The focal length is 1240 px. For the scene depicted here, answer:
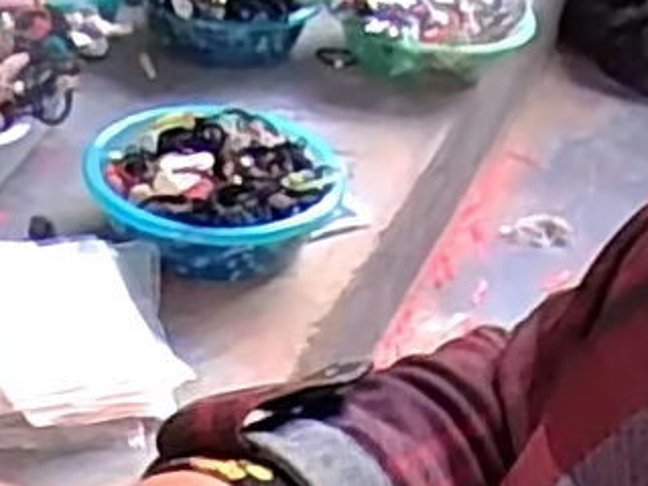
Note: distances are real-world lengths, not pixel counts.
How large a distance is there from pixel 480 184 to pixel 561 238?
0.443 feet

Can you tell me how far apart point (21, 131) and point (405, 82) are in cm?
50.1

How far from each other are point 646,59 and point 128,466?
1.36 metres

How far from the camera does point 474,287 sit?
4.935 ft

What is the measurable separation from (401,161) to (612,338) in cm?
104.7

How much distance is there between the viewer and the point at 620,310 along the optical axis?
241 millimetres

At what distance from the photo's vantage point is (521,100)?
1.86 m

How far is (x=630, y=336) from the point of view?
239mm

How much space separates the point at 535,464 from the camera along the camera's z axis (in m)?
0.27

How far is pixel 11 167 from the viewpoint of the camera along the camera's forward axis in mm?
1144

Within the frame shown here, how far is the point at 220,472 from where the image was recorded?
0.29m

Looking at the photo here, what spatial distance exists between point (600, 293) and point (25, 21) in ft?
3.11

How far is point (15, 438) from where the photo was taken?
0.87m

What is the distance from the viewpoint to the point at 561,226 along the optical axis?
1614 mm

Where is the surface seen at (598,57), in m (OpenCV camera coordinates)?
(0.452, -0.304, 2.134)

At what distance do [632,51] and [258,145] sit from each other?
107.0 cm

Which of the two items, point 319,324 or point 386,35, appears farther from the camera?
point 386,35

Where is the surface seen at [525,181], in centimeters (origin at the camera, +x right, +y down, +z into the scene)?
(26.9, -8.1, 171.4)

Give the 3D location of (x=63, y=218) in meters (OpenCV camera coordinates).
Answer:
(-0.239, -0.022, 1.125)
